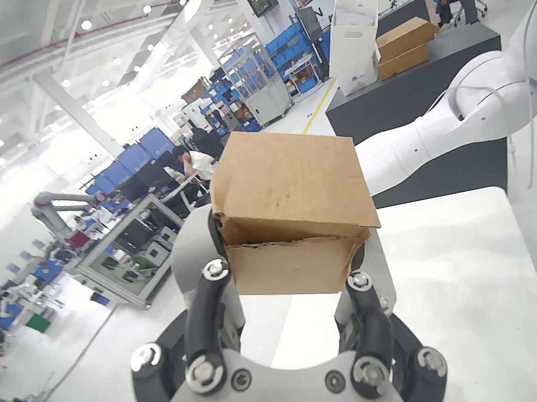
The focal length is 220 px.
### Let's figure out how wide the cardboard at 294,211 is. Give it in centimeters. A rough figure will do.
roughly 8 cm

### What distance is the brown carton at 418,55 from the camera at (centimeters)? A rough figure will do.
roughly 89 cm

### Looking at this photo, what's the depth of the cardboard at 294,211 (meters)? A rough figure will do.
roughly 0.10 m

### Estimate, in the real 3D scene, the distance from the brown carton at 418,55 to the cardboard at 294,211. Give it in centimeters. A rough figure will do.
roughly 120 cm

